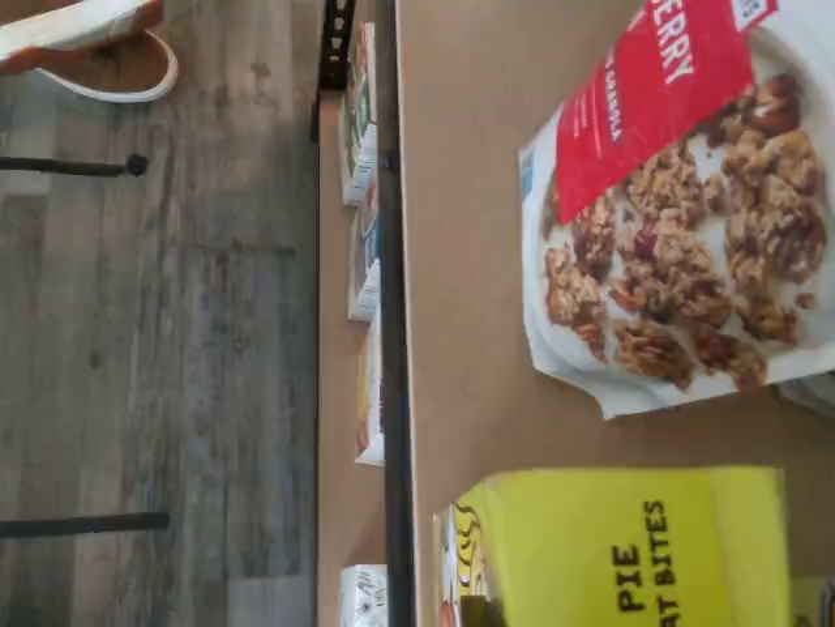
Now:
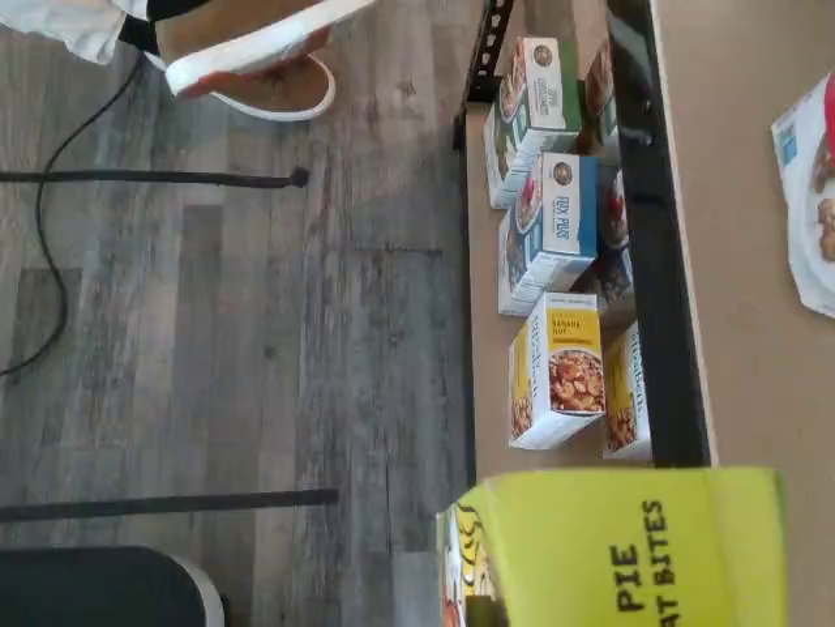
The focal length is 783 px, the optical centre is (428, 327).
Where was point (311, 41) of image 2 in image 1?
[141, 16]
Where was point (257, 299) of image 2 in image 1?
[83, 301]
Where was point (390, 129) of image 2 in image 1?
[241, 115]
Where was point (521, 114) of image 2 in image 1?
[362, 106]
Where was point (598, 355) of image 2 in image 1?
hidden
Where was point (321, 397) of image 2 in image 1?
[153, 410]
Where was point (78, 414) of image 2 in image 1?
out of view
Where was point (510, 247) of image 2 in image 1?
[356, 250]
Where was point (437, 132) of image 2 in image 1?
[293, 120]
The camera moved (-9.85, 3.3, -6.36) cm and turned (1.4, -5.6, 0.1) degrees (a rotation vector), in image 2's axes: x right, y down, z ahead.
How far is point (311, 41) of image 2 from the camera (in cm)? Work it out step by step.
Same point in image 1: (141, 16)
Lens distortion: small
Corrected for the turn = (141, 16) rotated by (-1.4, 5.6, -0.1) degrees = (227, 47)
Disparity in x = 227 - 311 = -84 px
Pixels from centre = 227 - 428 = -201 px
Depth = (focal length * move right - pixels from centre * move ahead) / disparity = (783 * (-9.85) - (-201) * (-6.36)) / (-84) = (-7712.55 - 1278.36) / (-84) = -8990.91 / (-84) = 107.0 cm
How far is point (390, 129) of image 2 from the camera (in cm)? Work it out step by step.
Same point in image 1: (241, 115)
Lens distortion: small
Corrected for the turn = (241, 115) rotated by (-1.4, 5.6, -0.1) degrees = (321, 139)
Disparity in x = 321 - 390 = -69 px
Pixels from centre = 321 - 428 = -107 px
Depth = (focal length * move right - pixels from centre * move ahead) / disparity = (783 * (-9.85) - (-107) * (-6.36)) / (-69) = (-7712.55 - 680.52) / (-69) = -8393.07 / (-69) = 121.6 cm
